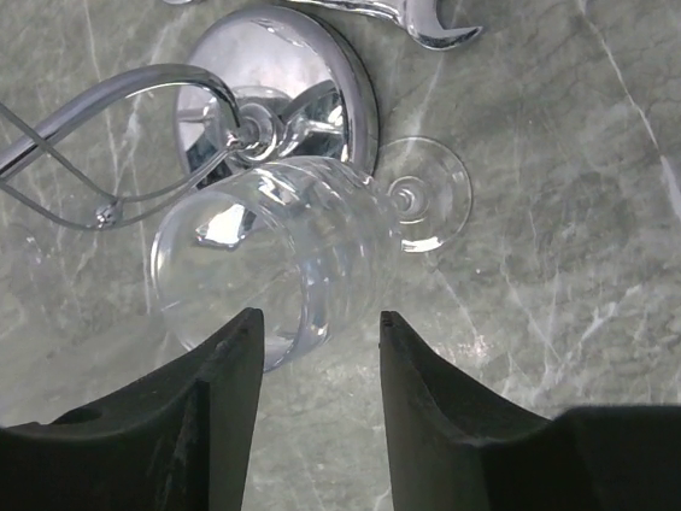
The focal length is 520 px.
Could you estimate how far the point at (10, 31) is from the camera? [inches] It's about 17.0in away.
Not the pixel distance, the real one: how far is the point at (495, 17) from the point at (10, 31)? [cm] The distance is about 39.7cm.
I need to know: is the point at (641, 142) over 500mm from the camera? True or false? false
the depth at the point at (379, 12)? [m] Approximately 0.289m.
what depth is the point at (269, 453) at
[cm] It's about 42.0cm away.
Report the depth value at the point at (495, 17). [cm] Roughly 26.7cm from the viewpoint.
